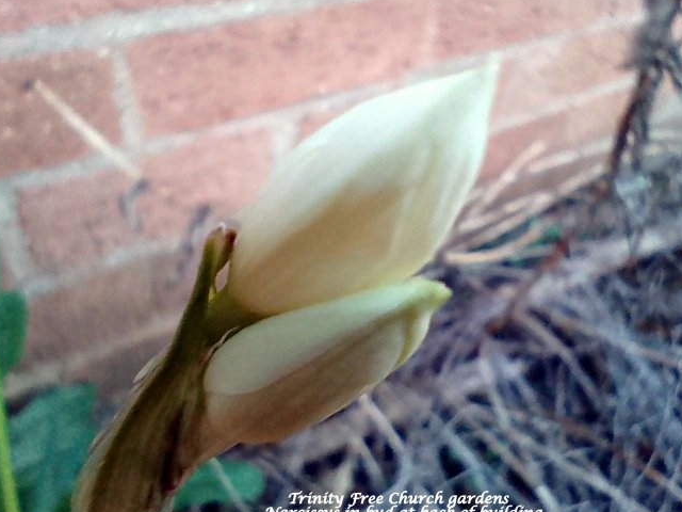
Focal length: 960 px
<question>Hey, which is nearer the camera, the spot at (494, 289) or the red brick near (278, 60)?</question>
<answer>the red brick near (278, 60)</answer>
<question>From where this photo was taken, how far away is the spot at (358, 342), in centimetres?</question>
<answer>approximately 33.0 centimeters</answer>
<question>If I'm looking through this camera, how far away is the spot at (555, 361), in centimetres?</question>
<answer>approximately 79.5 centimeters</answer>
